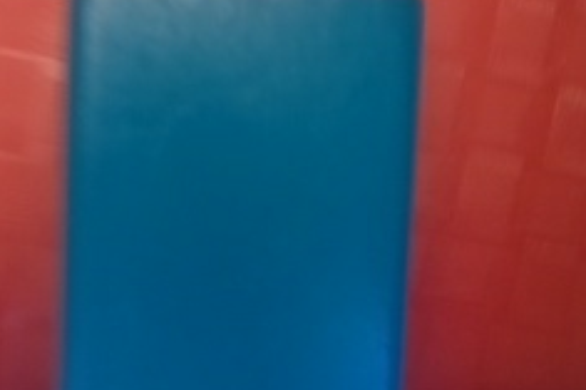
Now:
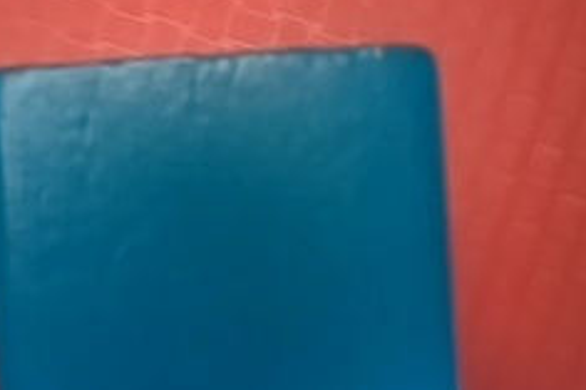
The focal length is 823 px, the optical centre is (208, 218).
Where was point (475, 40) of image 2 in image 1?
out of view
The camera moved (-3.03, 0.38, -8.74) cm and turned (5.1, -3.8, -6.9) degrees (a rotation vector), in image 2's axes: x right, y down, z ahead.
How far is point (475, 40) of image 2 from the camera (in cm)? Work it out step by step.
In image 1: out of view, so can't triangulate
Depth by eye ≈ 16.8 cm
